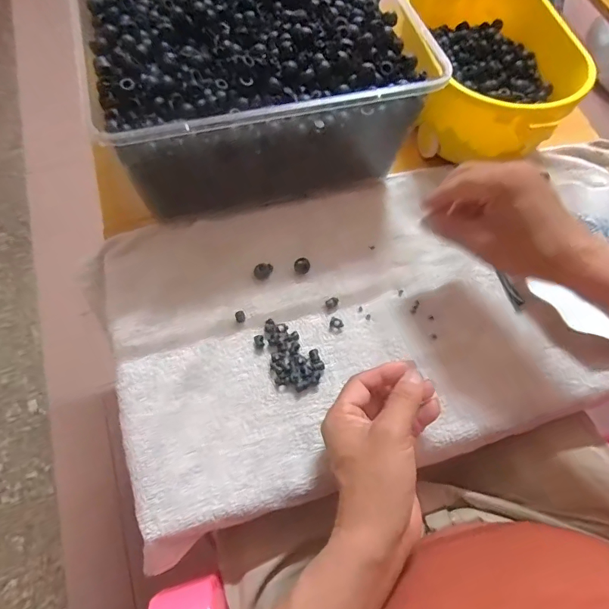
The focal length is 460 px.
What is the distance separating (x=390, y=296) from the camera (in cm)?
44.6

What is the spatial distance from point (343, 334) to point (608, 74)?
1.418 meters

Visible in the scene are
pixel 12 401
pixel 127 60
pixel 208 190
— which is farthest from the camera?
pixel 12 401

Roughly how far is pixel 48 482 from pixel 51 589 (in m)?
0.170

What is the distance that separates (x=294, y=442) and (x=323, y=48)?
13.91 inches

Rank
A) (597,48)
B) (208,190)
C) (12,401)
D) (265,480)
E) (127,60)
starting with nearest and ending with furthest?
(265,480)
(127,60)
(208,190)
(12,401)
(597,48)

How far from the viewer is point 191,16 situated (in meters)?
0.444

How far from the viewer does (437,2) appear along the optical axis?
1.875 feet

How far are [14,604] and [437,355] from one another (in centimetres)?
76.4

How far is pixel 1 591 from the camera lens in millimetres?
739

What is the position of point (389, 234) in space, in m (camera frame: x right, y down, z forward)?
(0.089, -0.073, 0.479)

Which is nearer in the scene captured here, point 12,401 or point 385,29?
point 385,29

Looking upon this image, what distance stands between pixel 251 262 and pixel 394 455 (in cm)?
24.3

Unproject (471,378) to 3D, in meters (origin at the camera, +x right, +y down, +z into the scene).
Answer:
(0.153, 0.068, 0.419)

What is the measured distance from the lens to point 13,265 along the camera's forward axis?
1.007 meters

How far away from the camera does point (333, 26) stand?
43.3 centimetres

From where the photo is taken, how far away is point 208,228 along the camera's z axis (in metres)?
0.471

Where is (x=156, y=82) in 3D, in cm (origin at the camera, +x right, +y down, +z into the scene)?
(-12.9, -19.5, 39.9)

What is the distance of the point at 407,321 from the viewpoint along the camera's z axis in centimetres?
43.8

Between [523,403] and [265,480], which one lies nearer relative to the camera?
[265,480]

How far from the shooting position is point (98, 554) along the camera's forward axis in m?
0.805

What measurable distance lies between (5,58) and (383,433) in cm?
160.7
